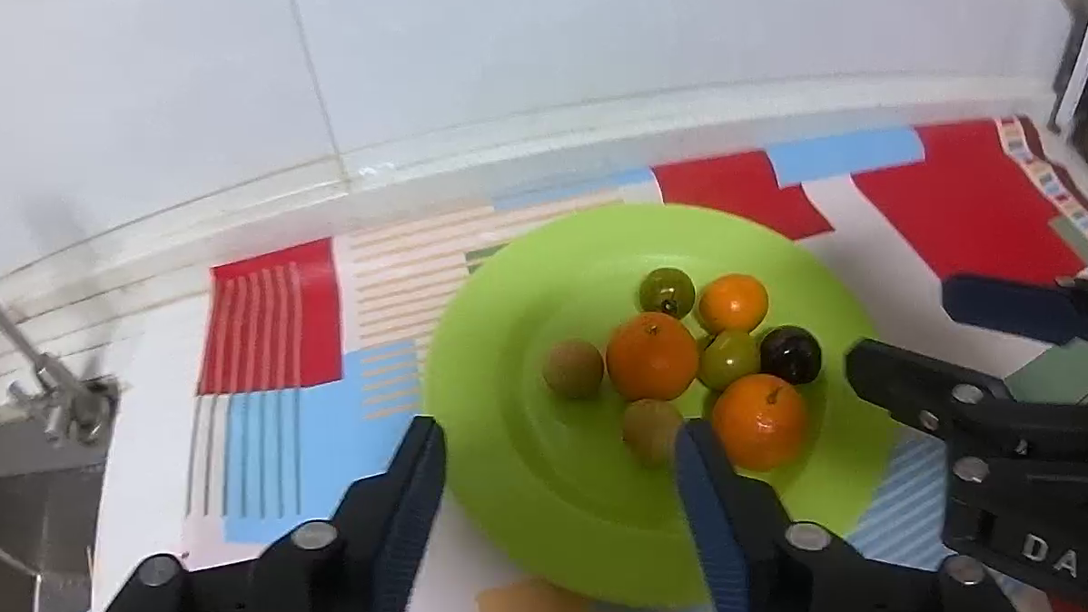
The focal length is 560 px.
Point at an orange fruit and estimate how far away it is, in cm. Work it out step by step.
Pixel: (649, 350)
Edges: (605, 356), (697, 356)
Apparent size = 697 − 605 = 92 px
True size ≈ 4.0 cm
Depth = focal length × true size ÷ apparent size = 560 × 4.0 ÷ 92 = 24.3 cm
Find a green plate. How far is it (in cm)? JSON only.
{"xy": [544, 468], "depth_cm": 22.5}
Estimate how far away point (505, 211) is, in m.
0.329
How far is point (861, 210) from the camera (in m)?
0.341
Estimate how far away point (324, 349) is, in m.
0.280
